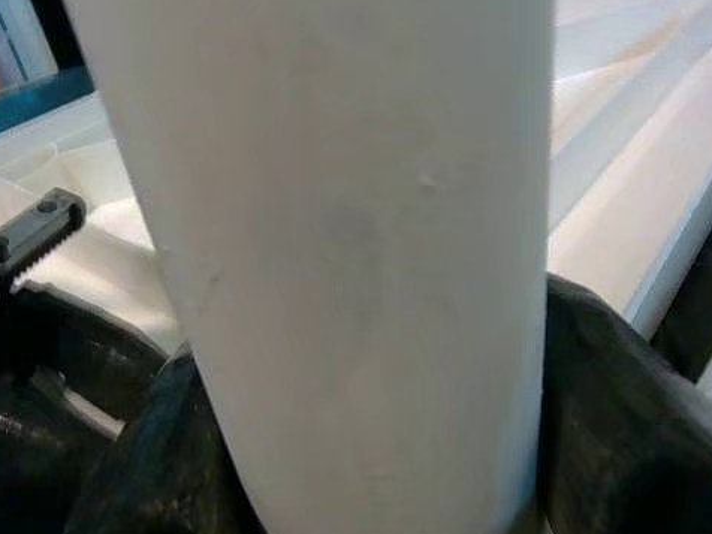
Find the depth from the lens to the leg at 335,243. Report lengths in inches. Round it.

2

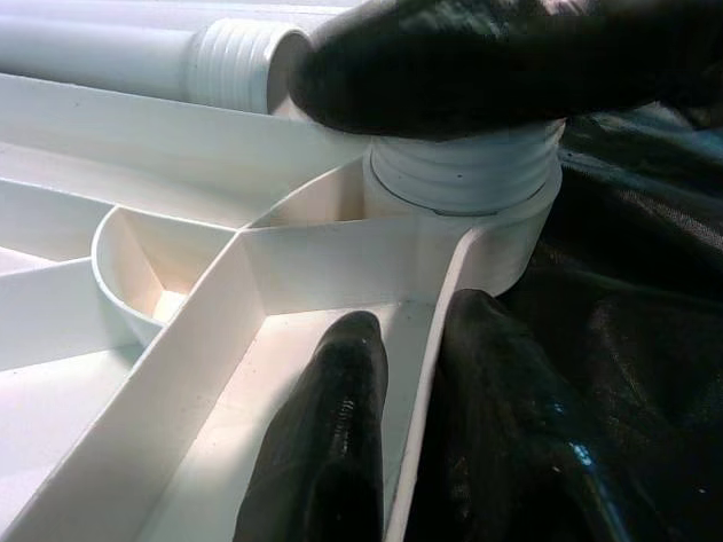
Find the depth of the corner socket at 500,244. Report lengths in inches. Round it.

4

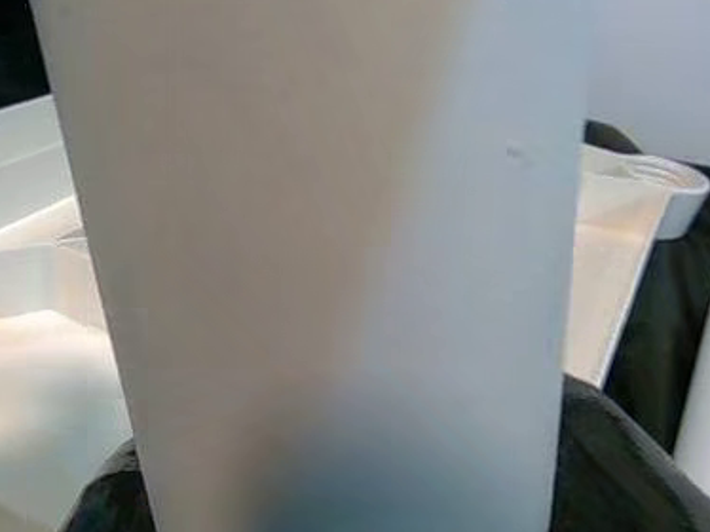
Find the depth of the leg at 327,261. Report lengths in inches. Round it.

2

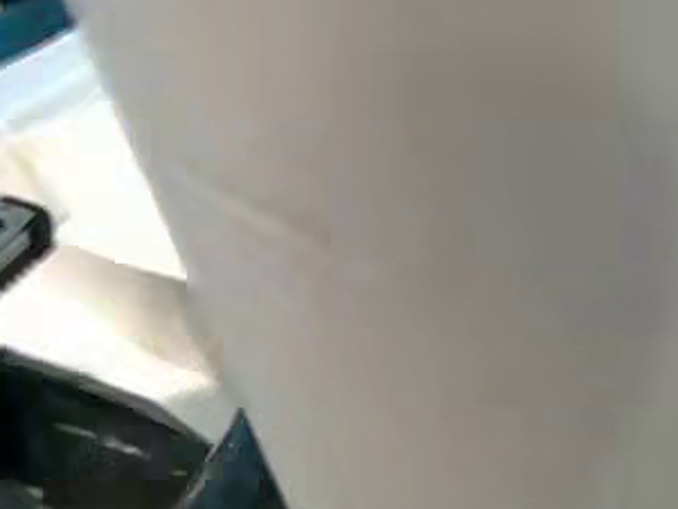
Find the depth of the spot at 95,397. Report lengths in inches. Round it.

6

